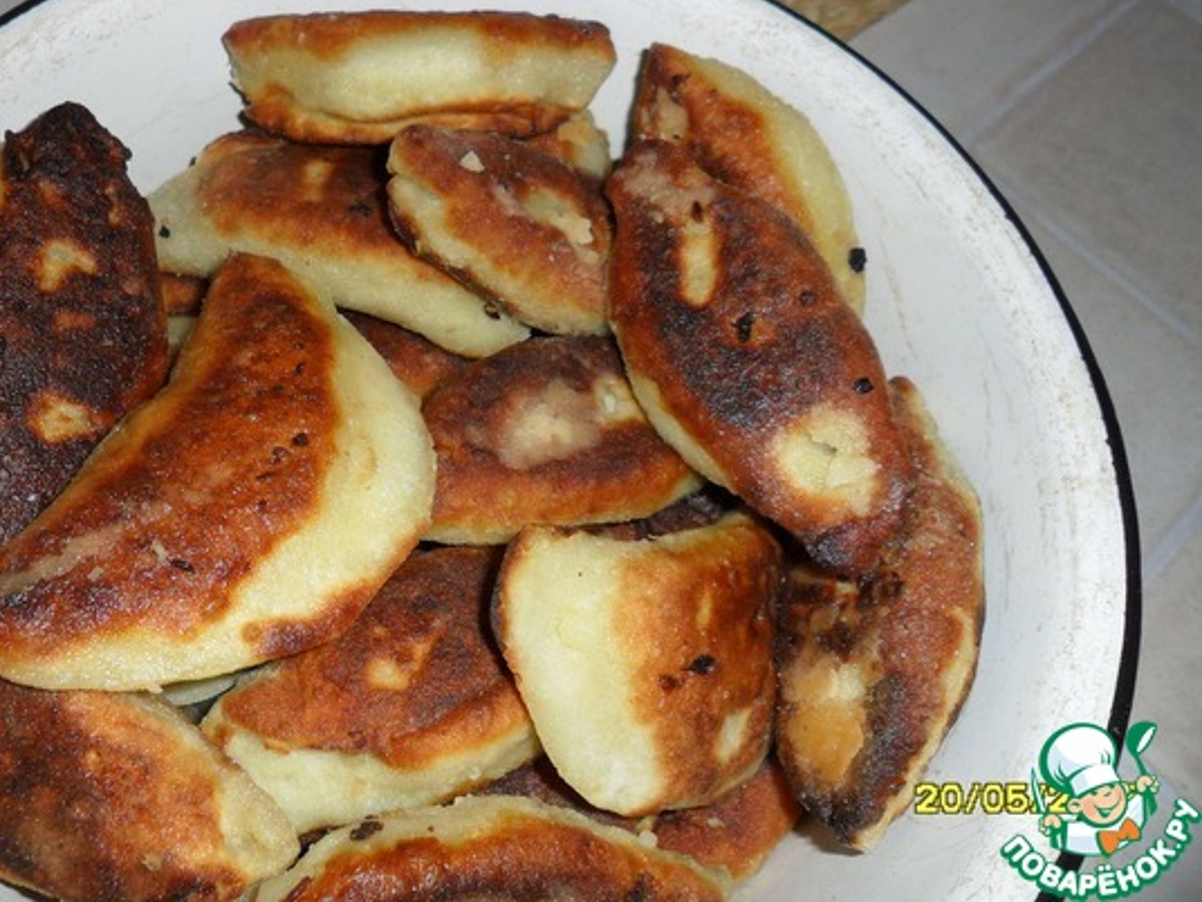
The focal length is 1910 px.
Side to side, the width of the half-moon shaped pastry at (x=218, y=508) is about 6.4 cm.
